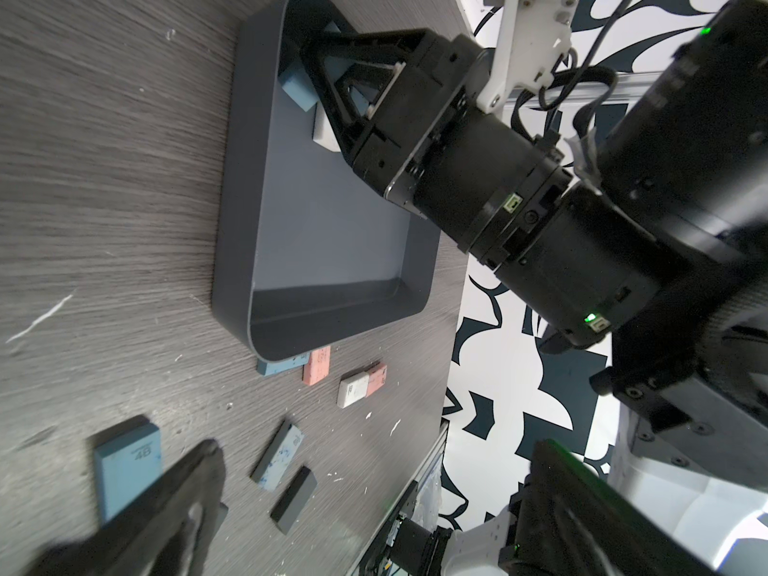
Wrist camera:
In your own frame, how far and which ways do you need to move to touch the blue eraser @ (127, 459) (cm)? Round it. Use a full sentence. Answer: The move that takes the tool tip to the blue eraser @ (127, 459), in its own frame, is 12 cm to the left, 5 cm down and 4 cm forward.
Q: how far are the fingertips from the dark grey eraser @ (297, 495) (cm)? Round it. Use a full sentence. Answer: The dark grey eraser @ (297, 495) sits 24 cm from the gripper's fingertips.
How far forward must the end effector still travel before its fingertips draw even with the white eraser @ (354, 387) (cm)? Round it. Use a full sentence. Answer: Ignoring sideways offset, the white eraser @ (354, 387) is ahead of the fingertips along the gripper's axis by 19 cm.
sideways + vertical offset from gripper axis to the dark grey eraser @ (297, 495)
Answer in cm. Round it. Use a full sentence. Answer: Aligning the claw with the dark grey eraser @ (297, 495) in the gripper frame takes 7 cm to the left and 20 cm down.
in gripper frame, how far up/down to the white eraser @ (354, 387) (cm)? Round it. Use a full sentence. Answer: The gripper's vertical error to the white eraser @ (354, 387), expressed in its own frame, is 16 cm down.
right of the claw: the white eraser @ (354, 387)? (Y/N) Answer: N
